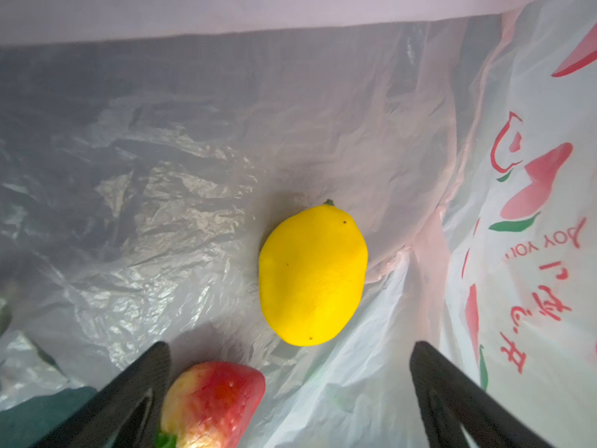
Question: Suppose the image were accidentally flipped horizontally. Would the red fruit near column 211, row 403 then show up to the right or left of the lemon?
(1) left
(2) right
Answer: 2

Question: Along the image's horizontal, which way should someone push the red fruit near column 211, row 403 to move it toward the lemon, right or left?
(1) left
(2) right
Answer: 2

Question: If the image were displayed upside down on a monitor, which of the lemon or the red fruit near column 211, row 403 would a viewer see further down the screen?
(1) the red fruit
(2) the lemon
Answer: 2

